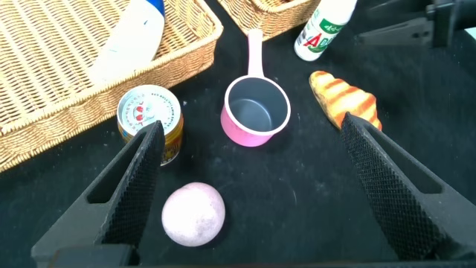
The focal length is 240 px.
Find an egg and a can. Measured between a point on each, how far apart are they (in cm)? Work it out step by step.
Egg: at (194, 207), depth ≈ 24.8 cm
Can: at (149, 104), depth ≈ 24.1 cm
Offset across the image ≈ 11.4 cm
Depth offset = 24.8 - 24.1 = 0.7 cm
Distance = √(offset across the image² + depth offset²) = √(11.4² + 0.7²) = 11.4 cm
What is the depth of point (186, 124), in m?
0.334
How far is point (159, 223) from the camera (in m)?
0.278
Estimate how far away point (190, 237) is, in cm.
24.4
